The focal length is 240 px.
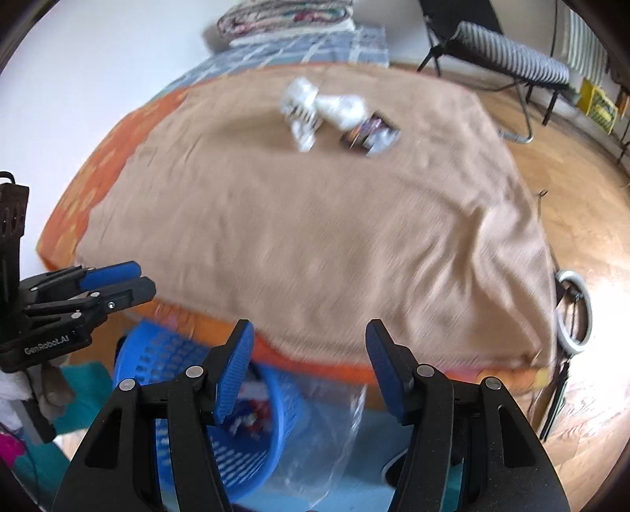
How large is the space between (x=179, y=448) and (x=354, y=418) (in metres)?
0.429

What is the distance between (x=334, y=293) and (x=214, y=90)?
51.9cm

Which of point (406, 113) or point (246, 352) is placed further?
point (406, 113)

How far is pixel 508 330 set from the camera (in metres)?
0.141

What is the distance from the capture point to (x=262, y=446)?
33.6 cm

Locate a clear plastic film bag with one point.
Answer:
(338, 445)

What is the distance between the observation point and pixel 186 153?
301mm

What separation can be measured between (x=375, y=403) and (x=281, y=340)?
32.7 cm

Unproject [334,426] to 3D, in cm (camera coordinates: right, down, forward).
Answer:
(4.7, 30.5, 37.3)

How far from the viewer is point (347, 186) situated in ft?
0.742

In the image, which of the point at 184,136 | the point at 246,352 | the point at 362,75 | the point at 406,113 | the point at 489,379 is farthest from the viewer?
the point at 362,75

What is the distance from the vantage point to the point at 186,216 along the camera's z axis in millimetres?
241

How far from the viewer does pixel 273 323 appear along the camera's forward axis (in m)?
0.184

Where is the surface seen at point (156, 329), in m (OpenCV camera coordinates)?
(-0.210, 0.092, 0.276)

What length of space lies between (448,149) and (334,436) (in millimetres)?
496

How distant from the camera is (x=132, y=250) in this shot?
23.9 cm

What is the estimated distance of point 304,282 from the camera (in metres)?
0.192

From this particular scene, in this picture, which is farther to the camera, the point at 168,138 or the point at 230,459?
the point at 168,138
